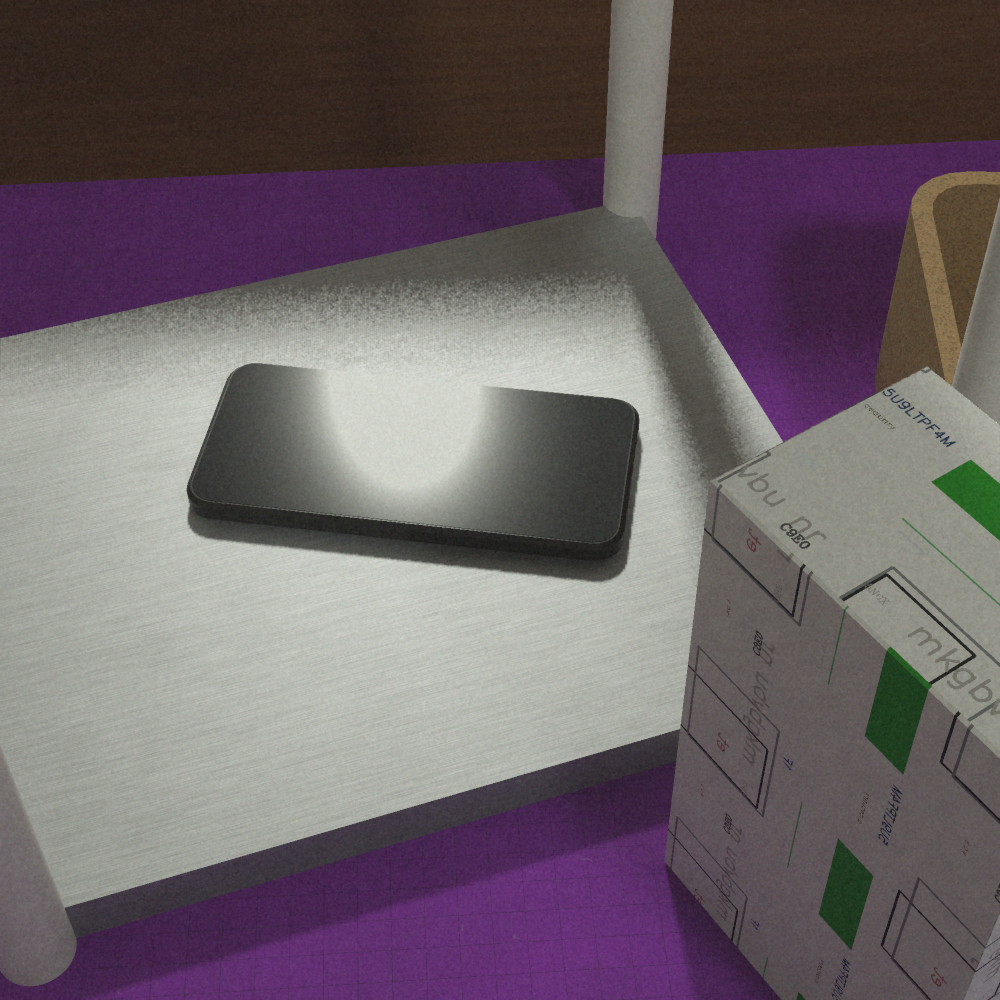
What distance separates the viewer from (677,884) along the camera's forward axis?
1.571 feet

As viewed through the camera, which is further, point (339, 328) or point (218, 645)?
point (339, 328)

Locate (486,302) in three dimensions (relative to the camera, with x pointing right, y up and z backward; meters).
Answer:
(-0.005, 0.072, -0.621)

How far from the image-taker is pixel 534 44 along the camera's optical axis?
34.62 inches

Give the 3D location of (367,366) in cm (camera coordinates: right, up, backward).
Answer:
(-4.6, 4.7, -59.8)

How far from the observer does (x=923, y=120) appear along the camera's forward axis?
3.050 ft

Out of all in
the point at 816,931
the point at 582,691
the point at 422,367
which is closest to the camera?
the point at 816,931

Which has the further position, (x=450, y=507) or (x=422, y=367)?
(x=422, y=367)

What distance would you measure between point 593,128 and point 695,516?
1.389 feet

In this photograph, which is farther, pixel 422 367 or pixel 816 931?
pixel 422 367

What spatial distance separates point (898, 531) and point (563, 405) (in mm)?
229

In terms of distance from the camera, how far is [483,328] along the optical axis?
0.611 meters

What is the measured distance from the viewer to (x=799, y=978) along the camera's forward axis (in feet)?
1.439

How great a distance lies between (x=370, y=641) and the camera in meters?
0.517

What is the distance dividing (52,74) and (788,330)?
0.441 m

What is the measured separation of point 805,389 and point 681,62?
13.32 inches

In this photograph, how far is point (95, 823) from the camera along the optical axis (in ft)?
1.557

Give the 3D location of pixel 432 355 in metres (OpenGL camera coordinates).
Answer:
(-0.024, 0.051, -0.602)

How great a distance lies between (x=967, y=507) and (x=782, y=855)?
106 mm

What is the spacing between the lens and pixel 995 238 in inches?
15.38

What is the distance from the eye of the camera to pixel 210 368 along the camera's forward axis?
0.599 metres

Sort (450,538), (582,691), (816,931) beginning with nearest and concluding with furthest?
1. (816,931)
2. (582,691)
3. (450,538)

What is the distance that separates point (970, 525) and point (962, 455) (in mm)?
20
